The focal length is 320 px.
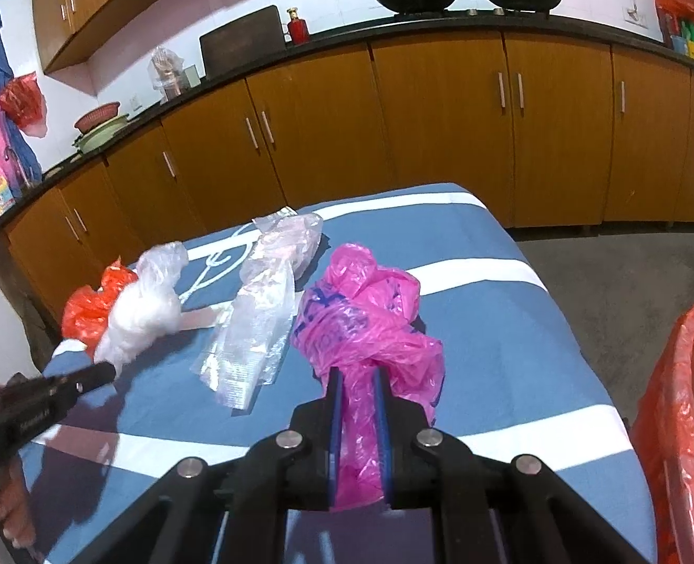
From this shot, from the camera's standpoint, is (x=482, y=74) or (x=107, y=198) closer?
(x=482, y=74)

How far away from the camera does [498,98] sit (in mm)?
722

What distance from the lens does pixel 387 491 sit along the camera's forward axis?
2.52 inches

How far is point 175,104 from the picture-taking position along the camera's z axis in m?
0.852

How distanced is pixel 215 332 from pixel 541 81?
981mm

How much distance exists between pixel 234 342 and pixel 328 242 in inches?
5.35

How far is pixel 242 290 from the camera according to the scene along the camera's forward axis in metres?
0.227

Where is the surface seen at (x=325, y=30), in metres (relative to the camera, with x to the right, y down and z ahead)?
(-0.101, -1.080, 1.074)

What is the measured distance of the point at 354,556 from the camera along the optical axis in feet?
0.317

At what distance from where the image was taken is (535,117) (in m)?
0.729

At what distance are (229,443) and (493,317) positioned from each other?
170 mm

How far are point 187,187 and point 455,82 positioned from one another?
953 mm

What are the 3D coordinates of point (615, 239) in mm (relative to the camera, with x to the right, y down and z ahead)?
(995, -174, 887)

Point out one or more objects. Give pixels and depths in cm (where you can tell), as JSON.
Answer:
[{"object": "red basket", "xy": [675, 355]}, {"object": "cabinets", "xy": [439, 129], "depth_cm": 82.0}]

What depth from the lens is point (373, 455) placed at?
3.94 inches

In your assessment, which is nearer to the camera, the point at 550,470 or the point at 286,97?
the point at 550,470

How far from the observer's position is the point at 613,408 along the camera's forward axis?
0.111 metres

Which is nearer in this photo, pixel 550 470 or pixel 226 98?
pixel 550 470
